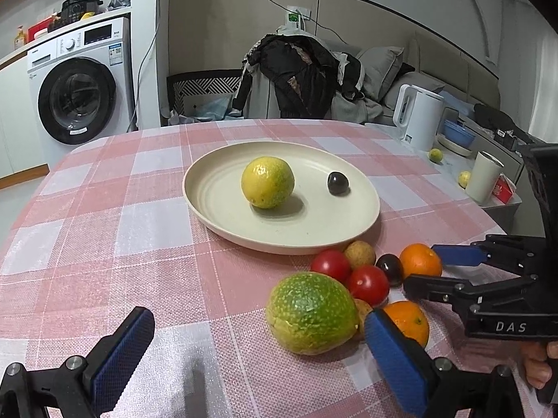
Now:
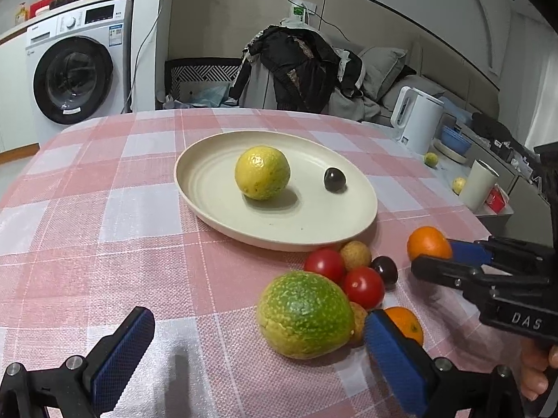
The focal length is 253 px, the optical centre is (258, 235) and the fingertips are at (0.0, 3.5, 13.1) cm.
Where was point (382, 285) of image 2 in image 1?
[386, 282]
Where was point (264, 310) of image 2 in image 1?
[272, 310]
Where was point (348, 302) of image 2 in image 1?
[352, 299]
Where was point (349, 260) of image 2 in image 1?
[354, 260]
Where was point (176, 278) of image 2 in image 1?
[189, 286]
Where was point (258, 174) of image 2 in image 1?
[264, 185]
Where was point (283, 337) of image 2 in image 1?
[290, 334]
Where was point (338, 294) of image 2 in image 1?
[340, 291]
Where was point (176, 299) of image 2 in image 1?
[190, 305]
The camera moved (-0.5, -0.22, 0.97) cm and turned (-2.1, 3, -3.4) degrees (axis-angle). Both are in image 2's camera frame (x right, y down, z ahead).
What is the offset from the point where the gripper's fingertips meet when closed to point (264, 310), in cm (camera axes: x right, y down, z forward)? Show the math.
Same point in image 1: (272, 310)
Lens distortion: small
Corrected for the turn = (272, 310) rotated by (2.1, -3, 3.4) degrees = (255, 300)
Parallax in y = 300 - 310 = -10 px
Pixels from centre = 300 - 235 = 65 px
Depth = (focal length * move down - pixels from centre * move ahead) / parallax = (253 * (-0.22) - 65 * 0.97) / (-10) = (-55.66 - 63.05) / (-10) = -118.71 / (-10) = 11.9 cm
Right of the camera ~ 0.3 cm
Down from the camera ~ 3.7 cm
From the fingertips = (right, down, depth) - fingertips = (0.3, 3.7, 11.9) - (0.0, 3.5, 13.1) = (0.3, 0.2, -1.2) cm
Would closing now pinch that exact spot? yes
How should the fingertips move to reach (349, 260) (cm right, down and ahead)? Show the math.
Same point in image 1: (354, 260)
Lens distortion: too large to triangulate
Estimated depth ~ 17.1 cm
Right of the camera ~ 6.5 cm
Down from the camera ~ 1.8 cm
From the fingertips = (right, down, depth) - fingertips = (6.5, 1.8, 17.1) - (0.0, 3.5, 13.1) = (6.5, -1.7, 4.0) cm
Would closing now pinch that exact spot? no
